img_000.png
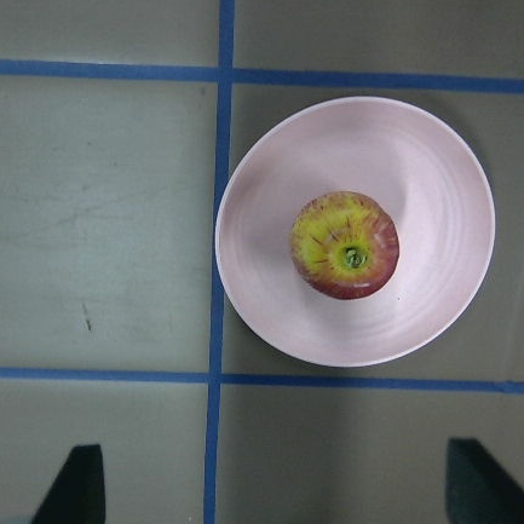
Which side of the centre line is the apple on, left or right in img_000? right
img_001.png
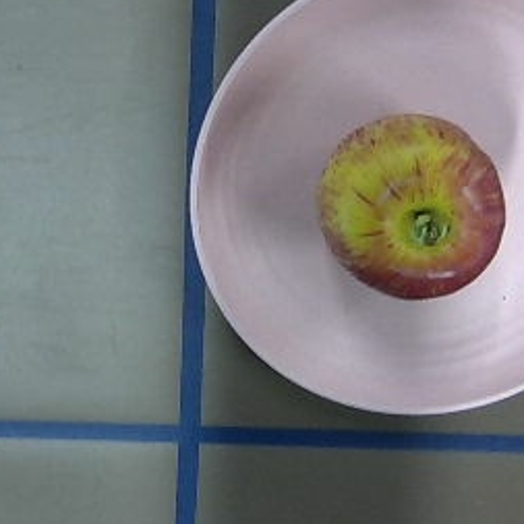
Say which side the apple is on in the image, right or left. right
